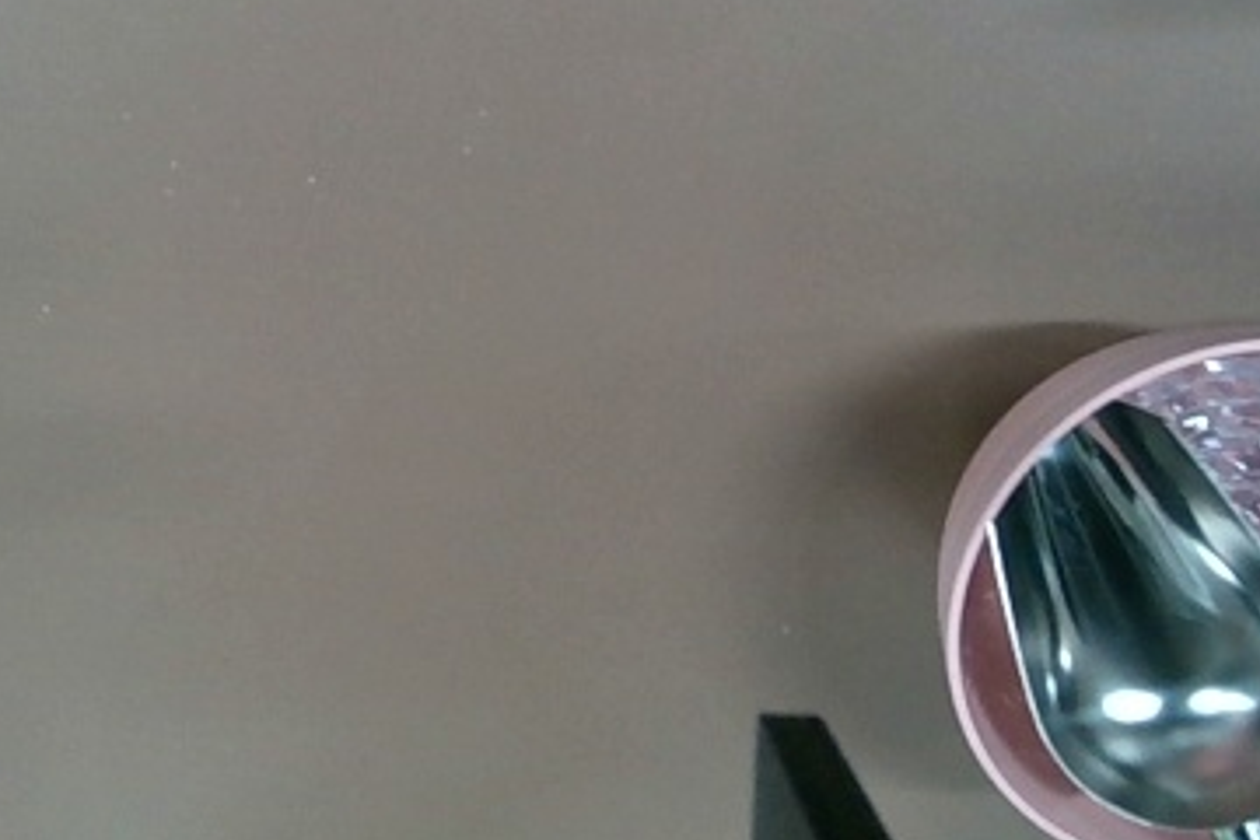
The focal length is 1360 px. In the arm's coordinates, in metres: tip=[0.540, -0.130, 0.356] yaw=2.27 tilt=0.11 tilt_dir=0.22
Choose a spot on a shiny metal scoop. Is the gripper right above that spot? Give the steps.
Shiny metal scoop: pixel (1170, 645)
Where the gripper would land: (468, 204)
Offset right in the image ≈ 0.238 m
Offset up in the image ≈ -0.138 m
Image right, in the arm's axes = (cos(yaw), sin(yaw)) = (cos(2.27), sin(2.27)) = (-0.644, 0.765)
Image up, in the arm's axes = (-sin(yaw), cos(yaw)) = (-0.765, -0.644)
Move = offset right × image right + offset up × image up = 0.238 × (-0.644, 0.765) + (-0.138) × (-0.765, -0.644) = (-0.048, 0.271) m
New position = tip + move = (0.540, -0.130) + (-0.048, 0.271) = (0.492, 0.141) m
Distance to move = √((-0.048)² + 0.271²) = 0.275 m
Lined up (within 0.02 m)? 0.275 ≥ 0.02, so no
